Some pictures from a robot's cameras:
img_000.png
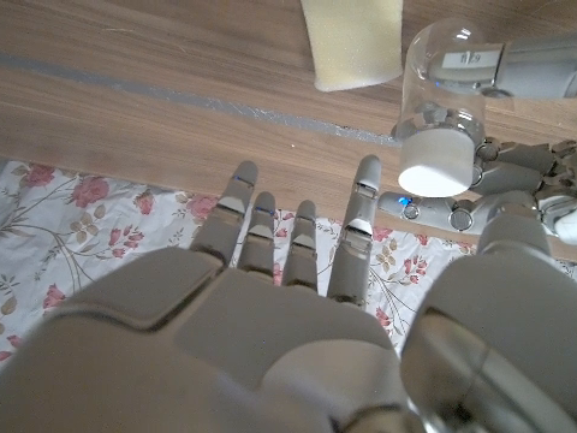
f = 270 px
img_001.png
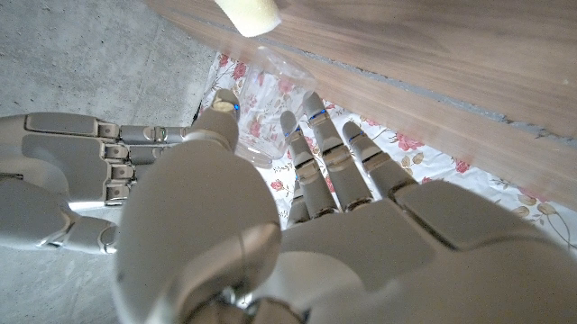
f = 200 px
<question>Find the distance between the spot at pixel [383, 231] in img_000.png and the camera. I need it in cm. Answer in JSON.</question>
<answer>{"answer_cm": 57.3}</answer>
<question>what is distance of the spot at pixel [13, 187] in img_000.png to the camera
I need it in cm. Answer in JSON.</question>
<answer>{"answer_cm": 57.3}</answer>
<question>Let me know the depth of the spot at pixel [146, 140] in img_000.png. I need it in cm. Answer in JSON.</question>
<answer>{"answer_cm": 43.0}</answer>
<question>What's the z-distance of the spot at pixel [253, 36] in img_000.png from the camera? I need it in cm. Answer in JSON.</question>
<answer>{"answer_cm": 24.8}</answer>
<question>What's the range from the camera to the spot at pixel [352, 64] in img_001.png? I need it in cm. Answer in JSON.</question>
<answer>{"answer_cm": 23.9}</answer>
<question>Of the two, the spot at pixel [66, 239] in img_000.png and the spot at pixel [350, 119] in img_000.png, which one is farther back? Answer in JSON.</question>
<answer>{"answer": "spot at pixel [66, 239] in img_000.png"}</answer>
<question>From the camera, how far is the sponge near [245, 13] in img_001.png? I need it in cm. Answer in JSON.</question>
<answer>{"answer_cm": 19.1}</answer>
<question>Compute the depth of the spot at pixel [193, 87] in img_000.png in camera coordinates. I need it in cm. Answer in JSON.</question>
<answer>{"answer_cm": 31.7}</answer>
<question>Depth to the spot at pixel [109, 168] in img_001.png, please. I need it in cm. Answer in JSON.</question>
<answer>{"answer_cm": 20.1}</answer>
